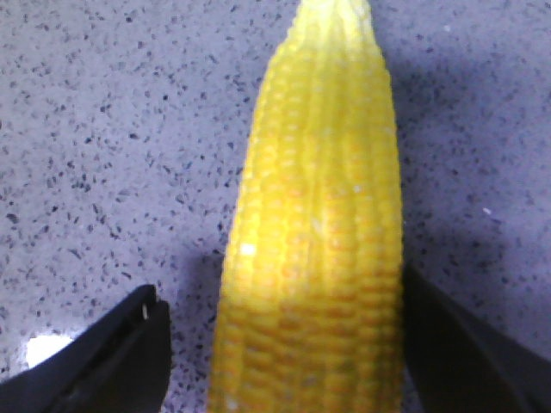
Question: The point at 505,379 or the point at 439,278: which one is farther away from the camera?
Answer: the point at 439,278

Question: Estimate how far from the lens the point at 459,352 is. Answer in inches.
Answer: 3.2 in

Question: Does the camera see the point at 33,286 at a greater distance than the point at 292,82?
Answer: yep

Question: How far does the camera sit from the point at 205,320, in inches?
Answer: 5.6 in

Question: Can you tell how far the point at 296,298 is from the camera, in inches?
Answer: 3.9 in

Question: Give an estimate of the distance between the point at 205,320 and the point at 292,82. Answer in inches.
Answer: 3.3 in

